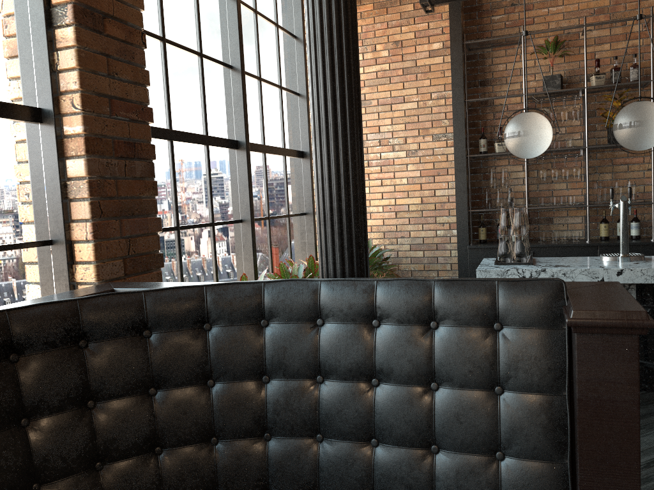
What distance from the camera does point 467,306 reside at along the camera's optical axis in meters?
1.60

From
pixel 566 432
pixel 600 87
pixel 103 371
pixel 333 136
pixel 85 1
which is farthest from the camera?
pixel 600 87

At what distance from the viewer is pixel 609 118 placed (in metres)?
5.52

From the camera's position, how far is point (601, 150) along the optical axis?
19.0 ft

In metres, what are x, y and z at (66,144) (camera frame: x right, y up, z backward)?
(-1.10, 0.43, -2.40)

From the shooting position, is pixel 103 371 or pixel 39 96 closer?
pixel 103 371

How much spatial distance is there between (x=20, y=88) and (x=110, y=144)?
40 cm

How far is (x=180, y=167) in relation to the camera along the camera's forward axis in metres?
3.35

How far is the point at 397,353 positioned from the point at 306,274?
238cm

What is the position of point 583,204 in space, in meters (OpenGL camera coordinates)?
(2.62, 0.41, -5.78)

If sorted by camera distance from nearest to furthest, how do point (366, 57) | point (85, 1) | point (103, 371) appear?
point (103, 371), point (85, 1), point (366, 57)

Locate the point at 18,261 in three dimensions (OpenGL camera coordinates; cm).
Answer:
(-124, -7, -228)

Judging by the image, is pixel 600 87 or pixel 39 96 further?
pixel 600 87

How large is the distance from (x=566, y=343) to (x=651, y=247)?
4481 mm

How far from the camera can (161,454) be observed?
169 cm

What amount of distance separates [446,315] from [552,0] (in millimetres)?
5400

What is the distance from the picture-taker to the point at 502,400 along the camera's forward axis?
5.09 ft

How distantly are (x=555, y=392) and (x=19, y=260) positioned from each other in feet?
6.67

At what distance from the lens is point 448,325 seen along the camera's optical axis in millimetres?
1618

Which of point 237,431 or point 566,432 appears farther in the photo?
point 237,431

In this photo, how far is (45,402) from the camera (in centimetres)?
154

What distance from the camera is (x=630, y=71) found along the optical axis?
5.45m

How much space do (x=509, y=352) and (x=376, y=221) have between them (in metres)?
4.74
